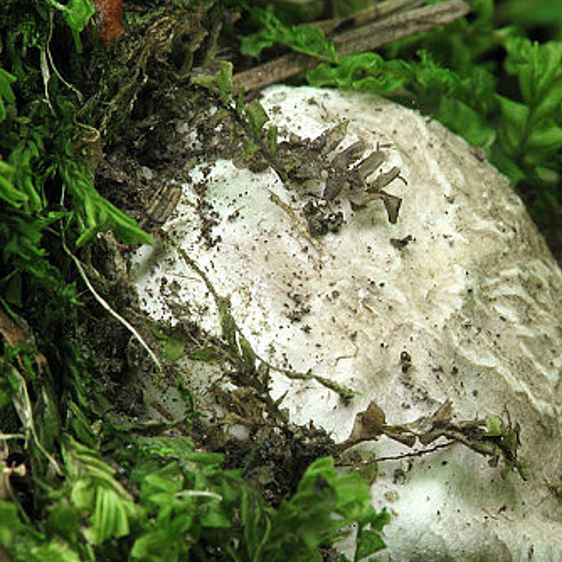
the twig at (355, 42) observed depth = 12 centimetres.
